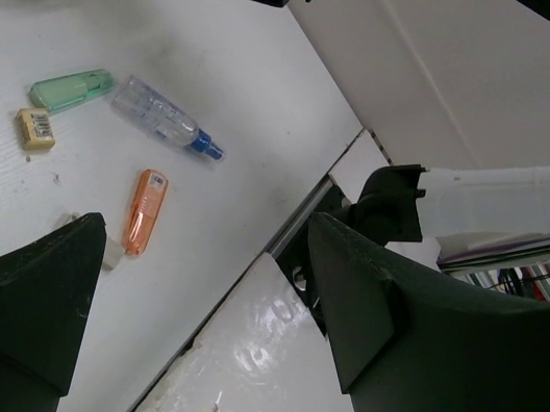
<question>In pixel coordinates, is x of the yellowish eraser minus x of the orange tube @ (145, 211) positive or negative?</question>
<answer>negative</answer>
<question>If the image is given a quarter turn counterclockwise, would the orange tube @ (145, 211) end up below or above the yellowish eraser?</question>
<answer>above</answer>
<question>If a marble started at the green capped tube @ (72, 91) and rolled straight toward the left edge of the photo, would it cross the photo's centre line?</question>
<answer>no</answer>
